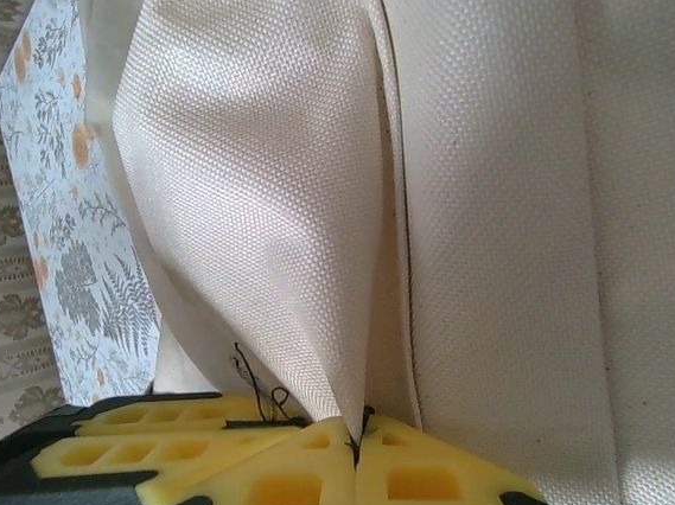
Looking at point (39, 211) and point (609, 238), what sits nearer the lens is point (609, 238).
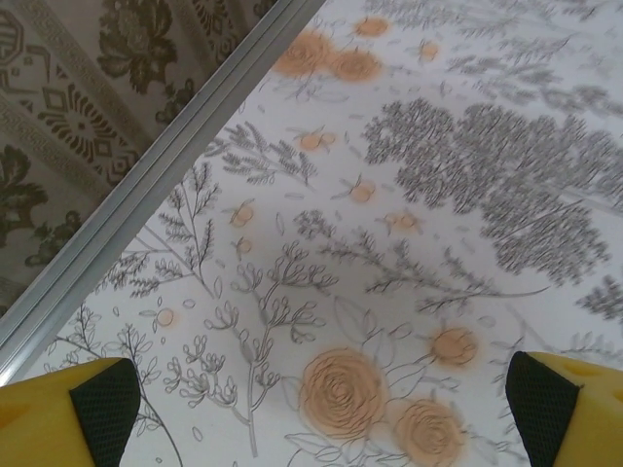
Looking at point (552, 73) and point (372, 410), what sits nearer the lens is point (372, 410).
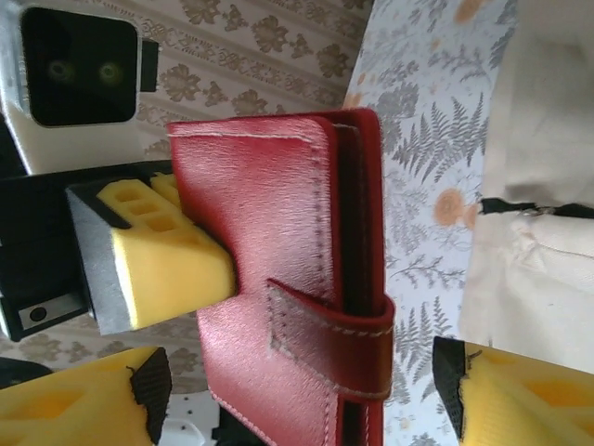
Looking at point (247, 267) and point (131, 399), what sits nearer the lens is point (131, 399).
